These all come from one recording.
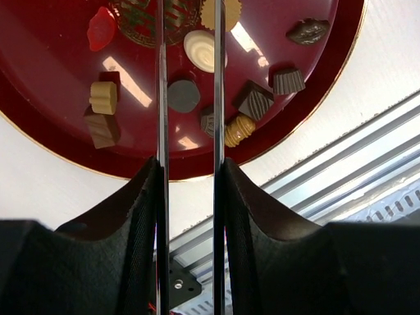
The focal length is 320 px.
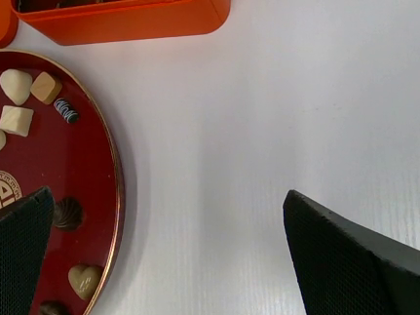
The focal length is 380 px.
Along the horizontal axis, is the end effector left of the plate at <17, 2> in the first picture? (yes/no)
no
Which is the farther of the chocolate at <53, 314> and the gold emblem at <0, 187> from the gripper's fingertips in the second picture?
gold emblem
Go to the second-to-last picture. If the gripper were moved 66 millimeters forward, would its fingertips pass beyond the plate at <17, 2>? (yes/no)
no
